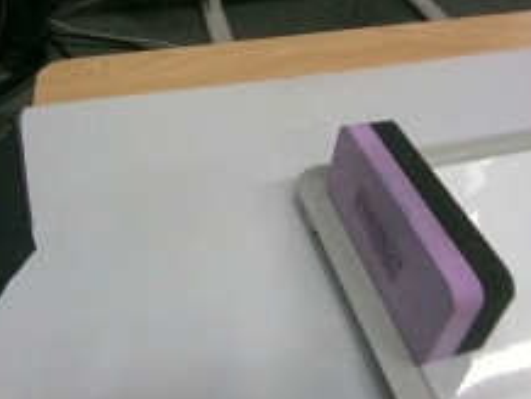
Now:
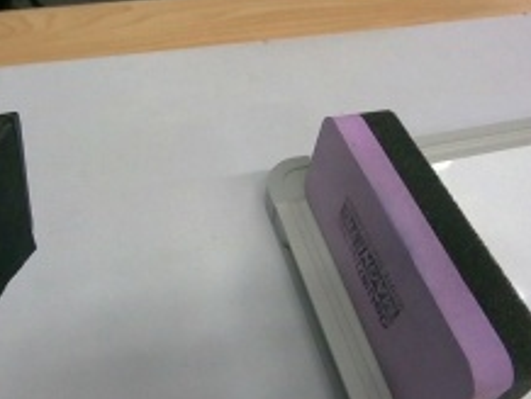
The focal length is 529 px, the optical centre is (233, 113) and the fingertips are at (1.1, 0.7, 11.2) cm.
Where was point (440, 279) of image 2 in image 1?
[429, 233]
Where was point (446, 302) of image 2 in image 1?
[433, 246]
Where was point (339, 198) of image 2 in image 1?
[353, 187]
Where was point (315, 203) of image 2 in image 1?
[335, 197]
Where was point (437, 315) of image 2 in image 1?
[426, 256]
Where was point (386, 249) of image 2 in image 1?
[389, 217]
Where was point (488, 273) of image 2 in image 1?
[466, 230]
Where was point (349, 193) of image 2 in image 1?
[361, 182]
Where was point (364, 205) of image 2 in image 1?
[372, 188]
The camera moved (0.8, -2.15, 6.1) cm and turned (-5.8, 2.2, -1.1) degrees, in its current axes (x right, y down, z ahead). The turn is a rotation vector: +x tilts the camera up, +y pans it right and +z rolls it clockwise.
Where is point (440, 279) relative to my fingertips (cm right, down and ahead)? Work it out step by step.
In image 1: (429, 233)
Lens distortion: small
With the camera's turn undone = (429, 233) rotated by (5.8, -2.2, 1.1) degrees = (401, 180)
Parallax in y = 180 - 279 = -99 px
Pixels from centre = 180 - 113 = 67 px
Depth = (focal length * move down - pixels from centre * move ahead) / parallax = (529 * (-2.15) - 67 * 6.1) / (-99) = (-1137.35 - 408.7) / (-99) = -1546.05 / (-99) = 15.6 cm
Right of the camera = (x - centre x) * depth / focal length = (440 - 233) * 15.6 / 529 = 6.1 cm
Down from the camera = (y - centre y) * depth / focal length = (279 - 113) * 15.6 / 529 = 4.9 cm
From the fingertips = (right, down, depth) - fingertips = (6.1, 4.9, 15.6) - (1.1, 0.7, 11.2) = (5.0, 4.2, 4.4) cm
Is that point where the fingertips would close? no
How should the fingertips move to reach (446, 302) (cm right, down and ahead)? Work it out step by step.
In image 1: (433, 246)
Lens distortion: small
With the camera's turn undone = (433, 246) rotated by (5.8, -2.2, 1.1) degrees = (404, 192)
Parallax in y = 192 - 302 = -110 px
Pixels from centre = 192 - 113 = 79 px
Depth = (focal length * move down - pixels from centre * move ahead) / parallax = (529 * (-2.15) - 79 * 6.1) / (-110) = (-1137.35 - 481.9) / (-110) = -1619.25 / (-110) = 14.7 cm
Right of the camera = (x - centre x) * depth / focal length = (446 - 233) * 14.7 / 529 = 5.9 cm
Down from the camera = (y - centre y) * depth / focal length = (302 - 113) * 14.7 / 529 = 5.3 cm
From the fingertips = (right, down, depth) - fingertips = (5.9, 5.3, 14.7) - (1.1, 0.7, 11.2) = (4.8, 4.6, 3.5) cm
Is that point where the fingertips would close? no
